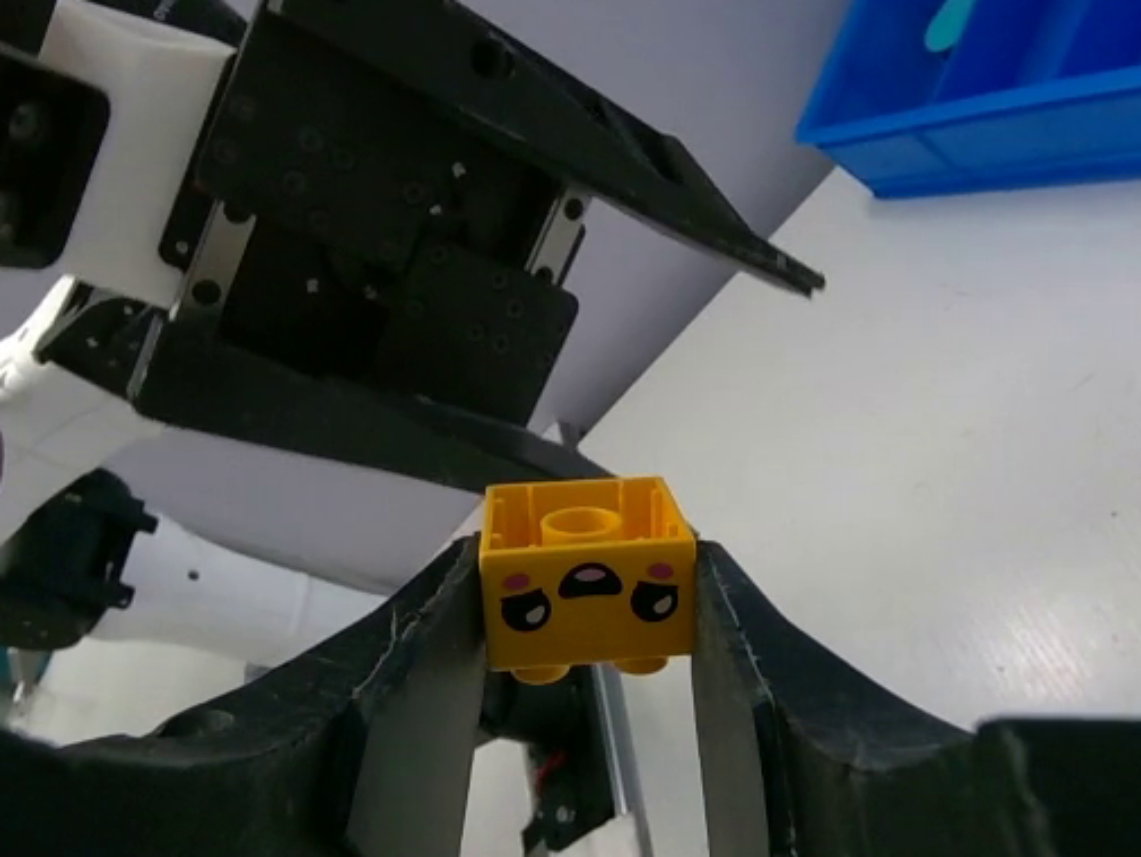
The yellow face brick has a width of 3.1 centimeters.
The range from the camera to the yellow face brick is 13.0 centimeters.
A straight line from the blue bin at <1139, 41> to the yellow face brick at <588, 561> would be 52.6 centimeters long.
